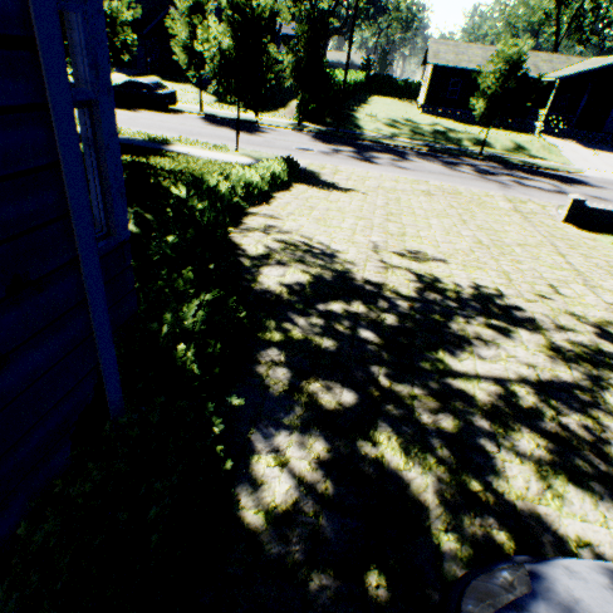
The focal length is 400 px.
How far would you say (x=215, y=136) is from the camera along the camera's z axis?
71.3 feet

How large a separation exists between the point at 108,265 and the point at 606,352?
632 cm

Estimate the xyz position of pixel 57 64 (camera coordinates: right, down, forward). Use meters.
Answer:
(-1.04, -1.01, 1.70)

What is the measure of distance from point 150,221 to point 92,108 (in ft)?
14.9

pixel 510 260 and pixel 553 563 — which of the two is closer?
pixel 553 563

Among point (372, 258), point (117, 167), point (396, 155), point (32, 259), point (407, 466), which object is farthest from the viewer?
point (396, 155)

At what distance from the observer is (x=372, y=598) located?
8.45 feet

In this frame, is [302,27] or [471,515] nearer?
[471,515]

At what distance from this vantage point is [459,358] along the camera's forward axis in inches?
199

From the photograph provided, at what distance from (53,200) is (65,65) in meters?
0.57

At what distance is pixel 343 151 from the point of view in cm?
2240

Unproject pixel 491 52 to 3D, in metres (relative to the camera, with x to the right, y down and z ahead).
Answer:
(18.38, -25.14, 41.23)

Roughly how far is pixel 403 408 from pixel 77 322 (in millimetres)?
3168

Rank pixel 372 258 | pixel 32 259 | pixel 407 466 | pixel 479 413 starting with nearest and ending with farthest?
pixel 32 259
pixel 407 466
pixel 479 413
pixel 372 258

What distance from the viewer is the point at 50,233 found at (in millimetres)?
1854

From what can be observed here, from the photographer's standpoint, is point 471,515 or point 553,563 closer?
point 553,563

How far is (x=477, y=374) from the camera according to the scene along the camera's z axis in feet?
15.8

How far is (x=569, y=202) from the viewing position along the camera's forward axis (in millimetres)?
14601

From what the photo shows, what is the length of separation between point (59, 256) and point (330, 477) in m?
2.59

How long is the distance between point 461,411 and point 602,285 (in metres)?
5.98

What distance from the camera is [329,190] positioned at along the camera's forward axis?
14.1 meters

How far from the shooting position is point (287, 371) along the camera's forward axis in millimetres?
4437

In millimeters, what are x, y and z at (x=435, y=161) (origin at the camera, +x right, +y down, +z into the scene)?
(7292, -8167, 23240)
